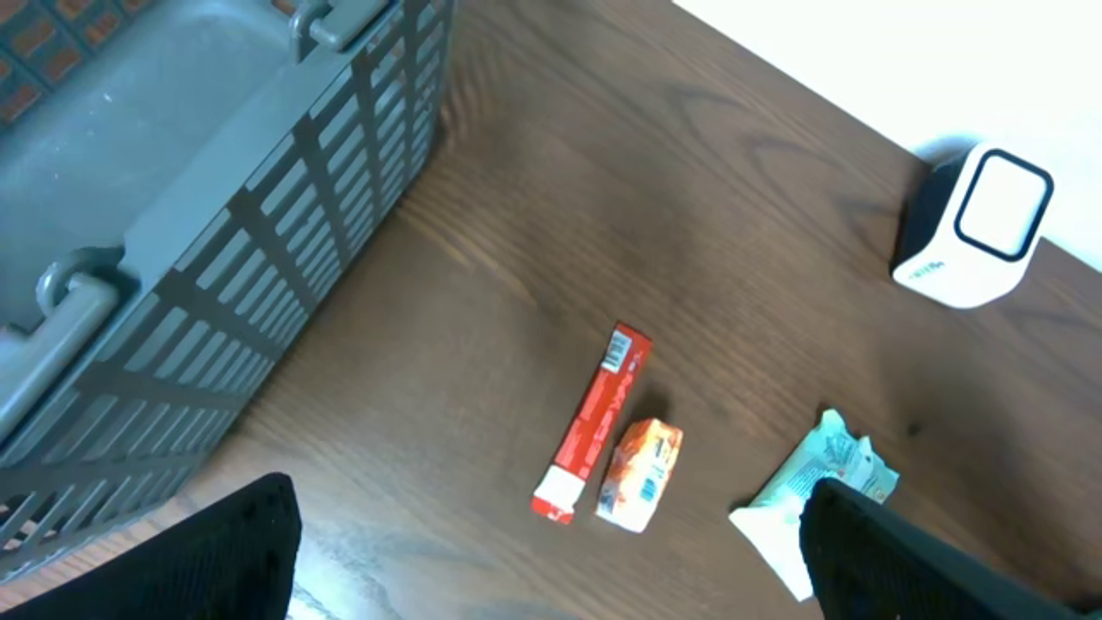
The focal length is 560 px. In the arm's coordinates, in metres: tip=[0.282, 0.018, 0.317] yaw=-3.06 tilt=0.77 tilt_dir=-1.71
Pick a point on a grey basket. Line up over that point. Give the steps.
Grey basket: pixel (185, 285)
Where the gripper would land: (455, 481)
Gap right in the image ≈ -0.112 m
Gap up in the image ≈ 0.069 m
Image right, in the arm's axes = (cos(yaw), sin(yaw)) = (cos(-3.06), sin(-3.06)) = (-0.997, -0.082)
Image up, in the arm's axes = (-sin(yaw), cos(yaw)) = (0.082, -0.997)
Move = gap right × image right + gap up × image up = -0.112 × (-0.997, -0.082) + 0.069 × (0.082, -0.997) = (0.117, -0.060) m
Target = tip + move = (0.282, 0.018) + (0.117, -0.060) = (0.399, -0.042) m
Distance to move = √(0.117² + (-0.060)²) = 0.131 m
Already lined up (within 0.02 m)? 0.131 ≥ 0.02, so no
